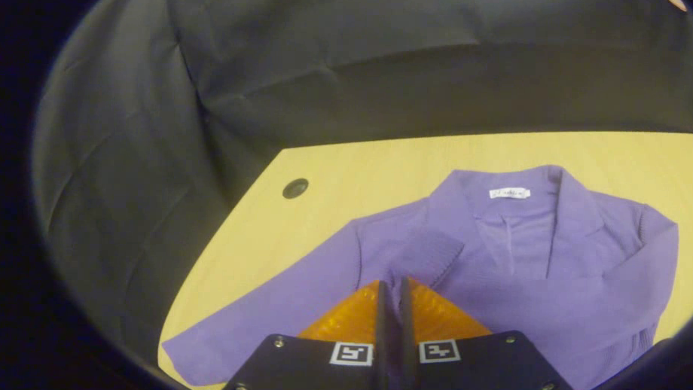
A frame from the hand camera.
distant one of the wooden table near (361, 173), the purple garment near (511, 248) ... wooden table
additional distance the surface at (228, 59) beyond the surface at (369, 81) (centimeters) ... 10.3
estimated 3D distance, the surface at (235, 154) to the purple garment near (511, 248) (centimeters) ... 79.8
